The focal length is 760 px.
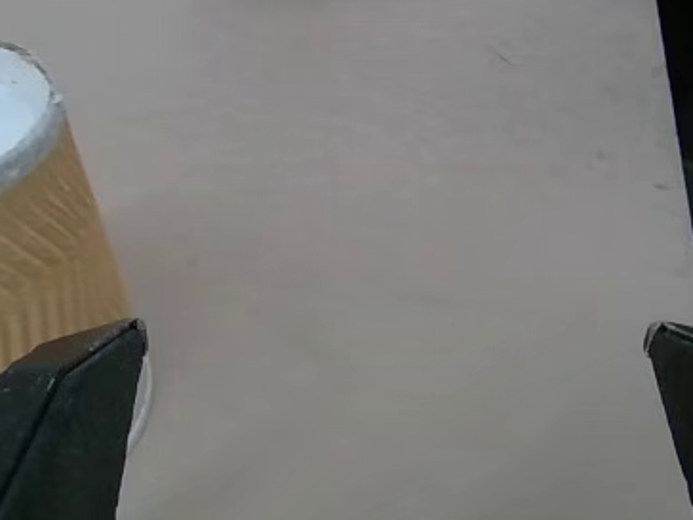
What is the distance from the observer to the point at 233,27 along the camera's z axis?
331 millimetres

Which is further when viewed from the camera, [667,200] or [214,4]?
[214,4]

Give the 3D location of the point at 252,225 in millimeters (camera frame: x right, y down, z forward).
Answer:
(-30, -11, 237)

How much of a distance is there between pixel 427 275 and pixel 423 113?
3.55 inches

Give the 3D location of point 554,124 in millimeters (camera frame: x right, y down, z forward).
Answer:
(81, -52, 296)

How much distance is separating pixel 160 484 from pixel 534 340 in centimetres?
10.9

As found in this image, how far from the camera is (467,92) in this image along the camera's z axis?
1.008 ft

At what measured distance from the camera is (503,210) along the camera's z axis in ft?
0.832

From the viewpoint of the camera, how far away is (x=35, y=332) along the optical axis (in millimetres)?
148

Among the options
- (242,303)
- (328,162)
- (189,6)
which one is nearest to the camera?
(242,303)

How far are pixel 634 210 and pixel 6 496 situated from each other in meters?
0.239

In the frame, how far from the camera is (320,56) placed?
0.319 metres

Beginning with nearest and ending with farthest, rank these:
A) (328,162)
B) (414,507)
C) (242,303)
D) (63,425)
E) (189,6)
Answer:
1. (63,425)
2. (414,507)
3. (242,303)
4. (328,162)
5. (189,6)

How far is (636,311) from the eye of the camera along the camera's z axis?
22.3 centimetres

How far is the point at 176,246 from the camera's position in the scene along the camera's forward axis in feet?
0.746

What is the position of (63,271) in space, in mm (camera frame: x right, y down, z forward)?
(-57, 2, 151)

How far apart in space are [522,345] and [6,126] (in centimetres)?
14.2

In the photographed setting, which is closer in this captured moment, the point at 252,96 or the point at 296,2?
the point at 252,96

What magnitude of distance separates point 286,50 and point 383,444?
0.194 meters

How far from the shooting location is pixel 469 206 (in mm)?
254

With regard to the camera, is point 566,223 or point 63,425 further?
point 566,223

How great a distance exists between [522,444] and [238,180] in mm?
128

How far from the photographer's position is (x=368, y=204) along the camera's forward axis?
25.0cm
